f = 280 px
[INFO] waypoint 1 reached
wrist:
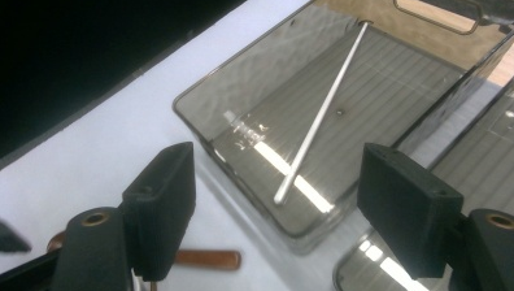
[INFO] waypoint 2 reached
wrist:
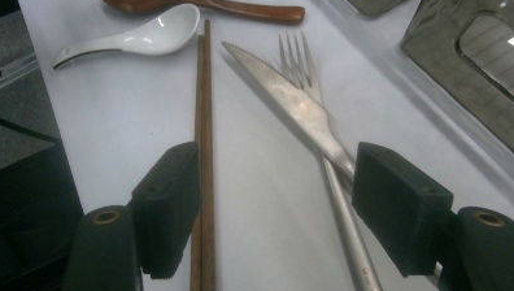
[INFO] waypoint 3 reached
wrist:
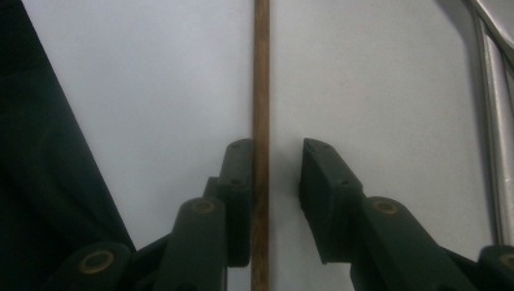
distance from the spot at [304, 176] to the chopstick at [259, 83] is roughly 4.1 centimetres
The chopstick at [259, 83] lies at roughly 10.9 centimetres from the camera.
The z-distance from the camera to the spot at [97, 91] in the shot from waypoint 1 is 97.5 centimetres.
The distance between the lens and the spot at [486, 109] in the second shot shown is 17.2 centimetres.
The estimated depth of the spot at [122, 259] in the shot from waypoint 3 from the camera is 5.7 centimetres.
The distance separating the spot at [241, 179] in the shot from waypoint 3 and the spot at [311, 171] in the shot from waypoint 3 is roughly 2.2 centimetres.
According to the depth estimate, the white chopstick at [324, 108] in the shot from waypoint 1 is 29.4 centimetres from the camera.
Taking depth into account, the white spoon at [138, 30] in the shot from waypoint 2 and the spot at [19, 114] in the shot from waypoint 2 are 111.3 centimetres apart.
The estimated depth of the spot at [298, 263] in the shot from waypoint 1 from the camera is 22.9 centimetres.
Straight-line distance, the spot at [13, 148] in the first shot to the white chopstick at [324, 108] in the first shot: 120.5 centimetres.
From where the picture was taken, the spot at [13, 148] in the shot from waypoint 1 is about 101.2 centimetres away.
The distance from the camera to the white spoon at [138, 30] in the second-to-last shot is 22.7 centimetres.
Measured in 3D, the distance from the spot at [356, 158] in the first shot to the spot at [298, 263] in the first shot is 10.6 centimetres.
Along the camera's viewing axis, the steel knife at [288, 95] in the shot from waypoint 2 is 19.2 centimetres out.
